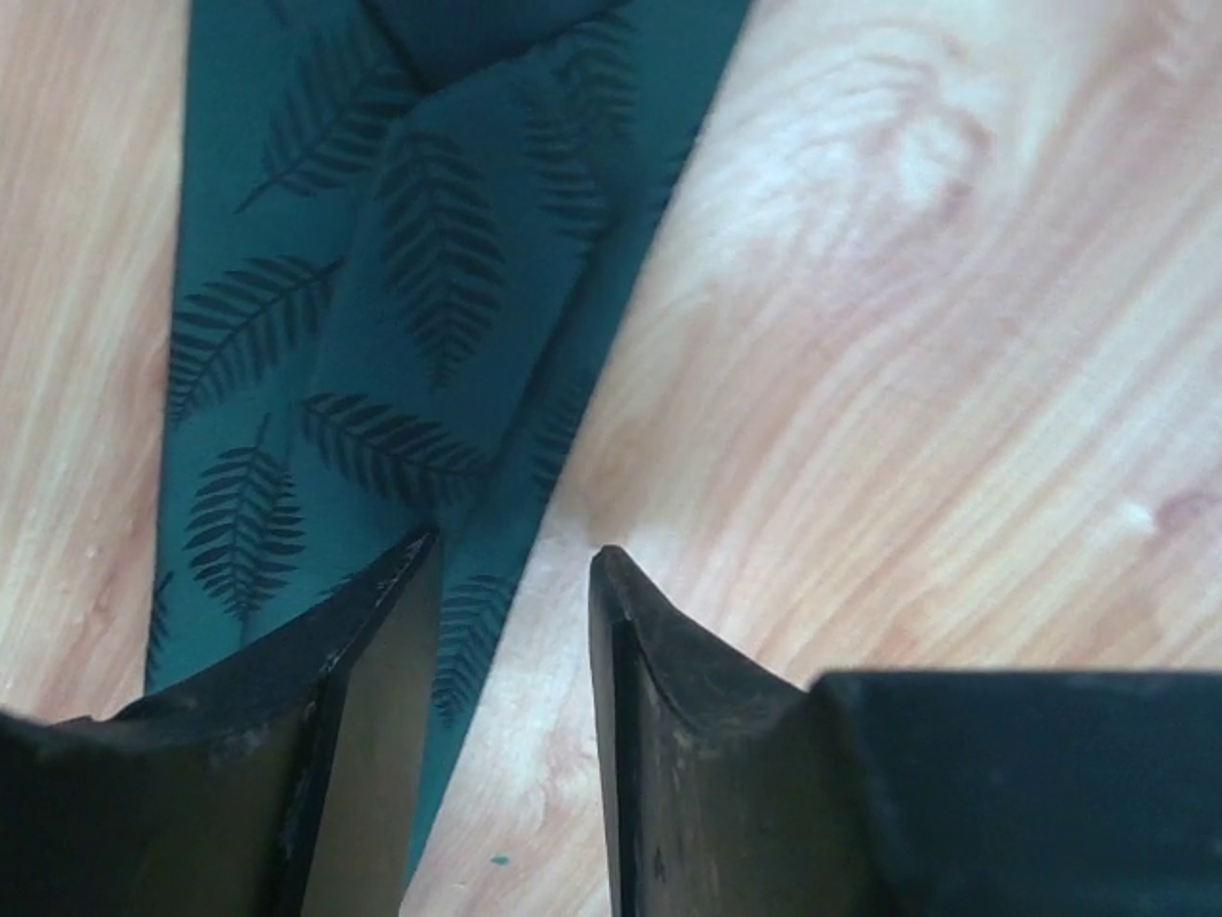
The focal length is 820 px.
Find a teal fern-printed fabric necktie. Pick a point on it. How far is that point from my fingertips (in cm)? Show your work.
Where the fingertips would meet: pixel (510, 553), depth ≈ 14.9 cm
Teal fern-printed fabric necktie: pixel (424, 205), depth ≈ 13.0 cm
Ahead = object depth − fingertip depth = 13.0 − 14.9 = -1.9 cm
Right of the fingertips ≈ -1.3 cm
Down from the fingertips ≈ -5.7 cm
Distance = √(ahead² + right² + down²) = √((-1.9)² + (-1.3)² + (-5.7)²) = 6.1 cm
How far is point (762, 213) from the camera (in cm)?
13.0
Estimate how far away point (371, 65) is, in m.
0.122
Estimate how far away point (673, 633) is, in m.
0.097
